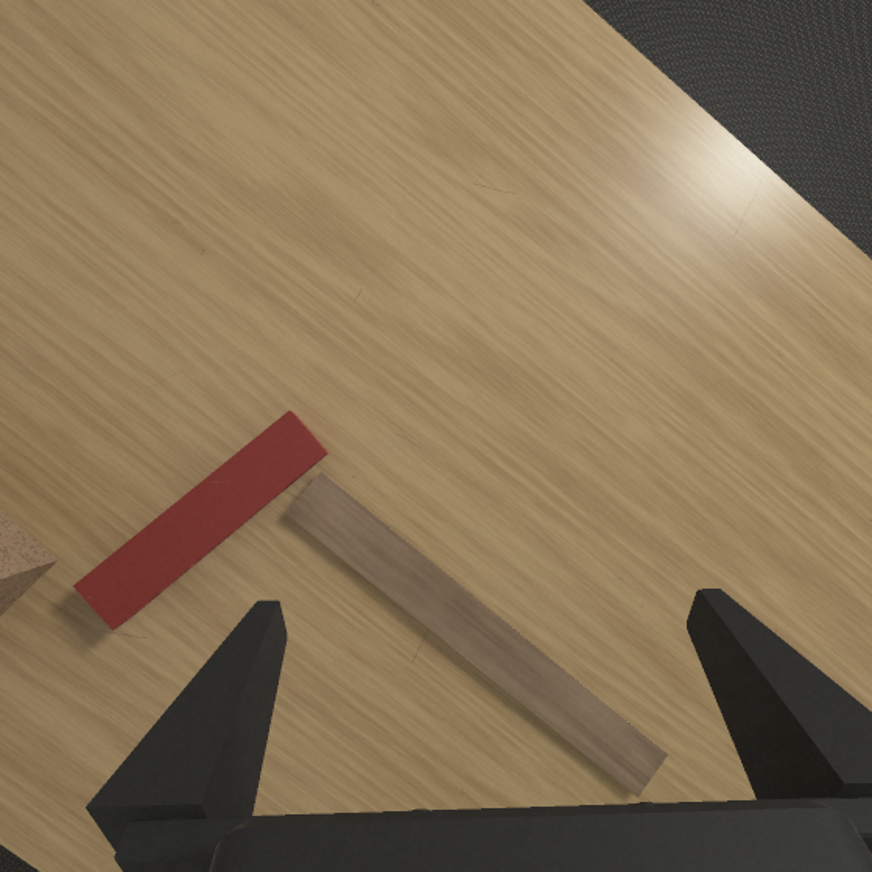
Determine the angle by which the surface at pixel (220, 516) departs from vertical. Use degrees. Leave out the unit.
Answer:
90
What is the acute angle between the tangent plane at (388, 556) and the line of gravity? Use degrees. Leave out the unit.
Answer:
90
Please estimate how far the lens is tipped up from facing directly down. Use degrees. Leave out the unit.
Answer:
7
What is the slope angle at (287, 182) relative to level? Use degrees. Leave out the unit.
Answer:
0
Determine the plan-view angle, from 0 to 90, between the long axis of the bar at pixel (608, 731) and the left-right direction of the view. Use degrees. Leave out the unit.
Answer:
40
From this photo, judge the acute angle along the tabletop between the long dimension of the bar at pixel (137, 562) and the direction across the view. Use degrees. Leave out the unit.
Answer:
40
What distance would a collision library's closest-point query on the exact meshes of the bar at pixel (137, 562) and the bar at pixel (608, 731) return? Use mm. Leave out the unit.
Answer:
5
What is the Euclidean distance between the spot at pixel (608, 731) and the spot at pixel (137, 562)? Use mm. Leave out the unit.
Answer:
265
